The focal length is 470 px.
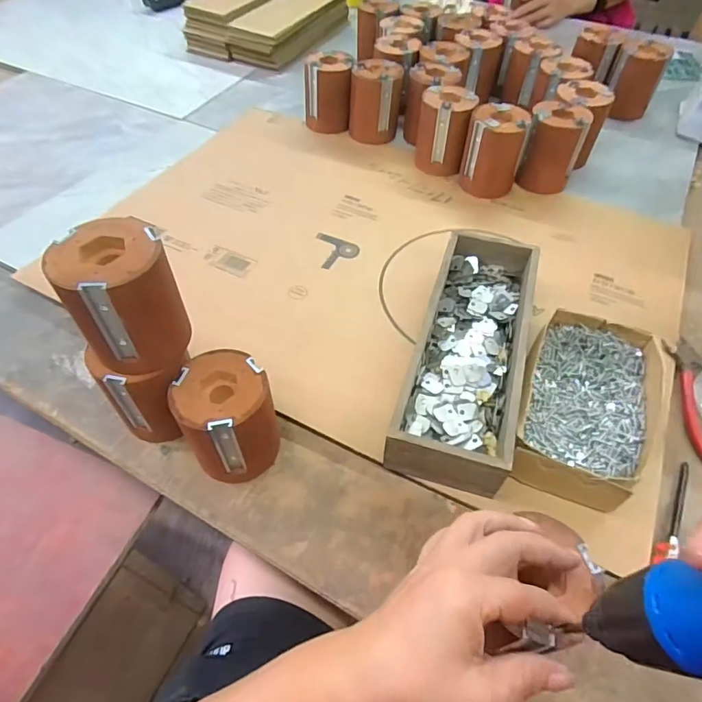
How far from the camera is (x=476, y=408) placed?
0.428 metres

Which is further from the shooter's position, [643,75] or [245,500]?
[643,75]

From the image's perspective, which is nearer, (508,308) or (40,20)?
(508,308)

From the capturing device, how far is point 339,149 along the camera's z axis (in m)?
0.753

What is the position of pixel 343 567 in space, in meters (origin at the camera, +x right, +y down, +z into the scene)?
(-0.006, 0.180, 0.389)

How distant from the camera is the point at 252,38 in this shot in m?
0.871

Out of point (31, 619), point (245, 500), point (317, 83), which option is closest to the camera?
point (245, 500)

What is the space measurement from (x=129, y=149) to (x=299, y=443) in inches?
22.94

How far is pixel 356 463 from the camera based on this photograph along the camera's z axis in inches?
17.67

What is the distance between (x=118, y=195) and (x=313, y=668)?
2.184 ft

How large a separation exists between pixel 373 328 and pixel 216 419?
231 millimetres

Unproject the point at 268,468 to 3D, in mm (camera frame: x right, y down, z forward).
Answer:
(-77, 110, 438)

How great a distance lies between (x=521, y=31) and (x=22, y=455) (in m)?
1.049

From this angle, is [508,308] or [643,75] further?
[643,75]

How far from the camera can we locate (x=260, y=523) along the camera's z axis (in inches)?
16.22

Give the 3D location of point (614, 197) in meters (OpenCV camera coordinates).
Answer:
(0.383, -0.223, 0.682)

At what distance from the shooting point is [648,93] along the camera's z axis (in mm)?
774

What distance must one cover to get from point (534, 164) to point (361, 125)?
0.903 feet

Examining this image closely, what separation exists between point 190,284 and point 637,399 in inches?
19.08

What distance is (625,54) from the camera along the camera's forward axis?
30.02 inches

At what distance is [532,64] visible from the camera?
0.739 meters

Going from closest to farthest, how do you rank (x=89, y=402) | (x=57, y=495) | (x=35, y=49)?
(x=89, y=402)
(x=57, y=495)
(x=35, y=49)

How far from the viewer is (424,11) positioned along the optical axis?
837 mm
